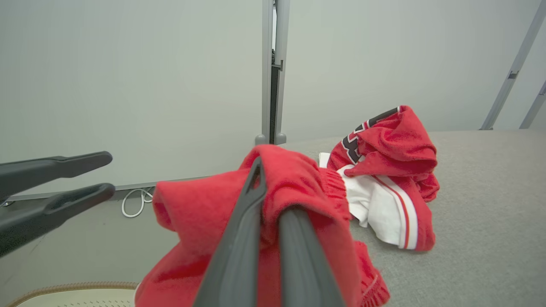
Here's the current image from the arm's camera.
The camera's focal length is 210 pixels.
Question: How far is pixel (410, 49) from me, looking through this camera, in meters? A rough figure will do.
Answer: ~0.73 meters

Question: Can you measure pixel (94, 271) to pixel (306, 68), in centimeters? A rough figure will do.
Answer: ~88 centimeters

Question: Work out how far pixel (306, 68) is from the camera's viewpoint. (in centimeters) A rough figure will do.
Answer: ~70 centimeters

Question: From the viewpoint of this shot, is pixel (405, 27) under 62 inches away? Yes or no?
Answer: yes

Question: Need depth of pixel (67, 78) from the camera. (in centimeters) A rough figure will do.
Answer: ~56 centimeters

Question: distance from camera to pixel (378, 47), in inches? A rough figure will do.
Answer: ~28 inches

